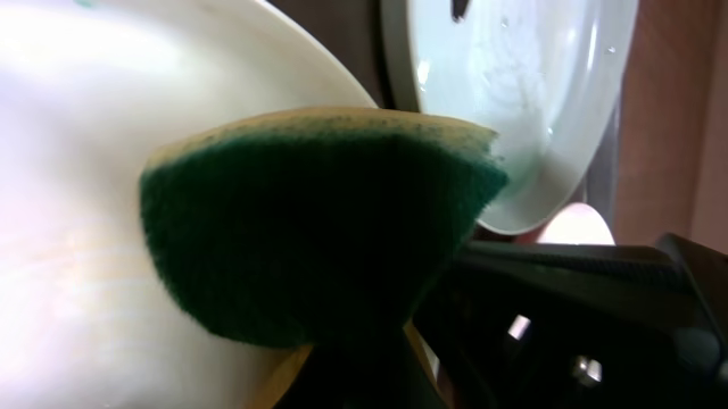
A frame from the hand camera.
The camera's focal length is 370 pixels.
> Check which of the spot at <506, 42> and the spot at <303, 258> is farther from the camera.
spot at <506, 42>
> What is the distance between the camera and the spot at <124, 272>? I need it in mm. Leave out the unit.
81
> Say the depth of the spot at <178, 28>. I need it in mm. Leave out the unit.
78
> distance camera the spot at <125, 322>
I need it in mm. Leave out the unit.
82
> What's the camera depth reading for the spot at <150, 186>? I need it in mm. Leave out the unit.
83
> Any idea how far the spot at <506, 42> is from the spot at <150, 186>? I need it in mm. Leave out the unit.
155
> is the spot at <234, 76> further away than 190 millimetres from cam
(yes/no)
no
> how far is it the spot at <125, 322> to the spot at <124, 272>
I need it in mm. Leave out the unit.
12
